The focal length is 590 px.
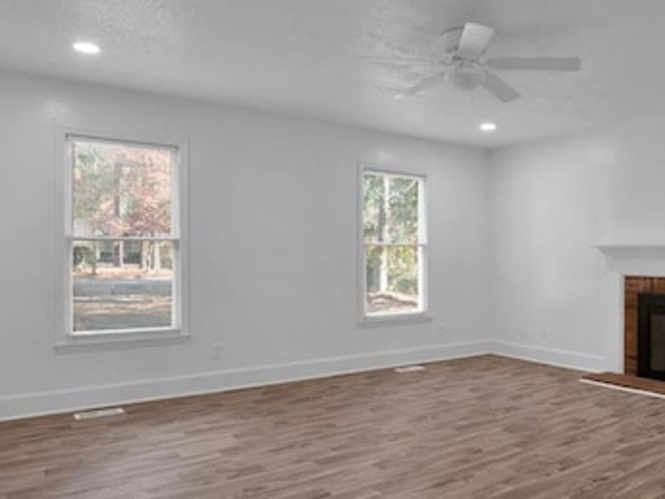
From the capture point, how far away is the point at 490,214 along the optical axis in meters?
7.33

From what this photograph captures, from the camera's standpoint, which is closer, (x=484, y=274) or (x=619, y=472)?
(x=619, y=472)

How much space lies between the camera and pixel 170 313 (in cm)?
560

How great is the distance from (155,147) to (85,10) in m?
1.93

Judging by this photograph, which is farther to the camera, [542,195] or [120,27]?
[542,195]

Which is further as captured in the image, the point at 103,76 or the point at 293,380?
the point at 293,380

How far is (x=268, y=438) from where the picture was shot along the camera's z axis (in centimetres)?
410

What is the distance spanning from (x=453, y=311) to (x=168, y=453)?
4047mm

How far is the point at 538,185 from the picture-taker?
6648 millimetres

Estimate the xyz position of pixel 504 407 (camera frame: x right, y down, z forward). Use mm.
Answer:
(1413, 1300, 4596)

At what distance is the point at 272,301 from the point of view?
593 centimetres

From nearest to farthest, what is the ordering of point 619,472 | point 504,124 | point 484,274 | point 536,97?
point 619,472
point 536,97
point 504,124
point 484,274

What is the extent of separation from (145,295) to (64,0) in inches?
103

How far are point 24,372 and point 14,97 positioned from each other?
6.89 ft

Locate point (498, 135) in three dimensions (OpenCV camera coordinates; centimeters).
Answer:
(190, -129, 646)

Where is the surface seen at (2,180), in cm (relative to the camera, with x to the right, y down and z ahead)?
(-240, -51, 497)

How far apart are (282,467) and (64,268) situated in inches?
105

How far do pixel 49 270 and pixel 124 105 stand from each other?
4.87ft

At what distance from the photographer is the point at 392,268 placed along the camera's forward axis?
22.1 ft

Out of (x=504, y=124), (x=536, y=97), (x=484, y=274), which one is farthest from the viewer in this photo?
(x=484, y=274)

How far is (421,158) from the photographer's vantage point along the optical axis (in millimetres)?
6814

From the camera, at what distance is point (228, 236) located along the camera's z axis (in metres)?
5.74

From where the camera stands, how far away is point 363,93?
5026mm
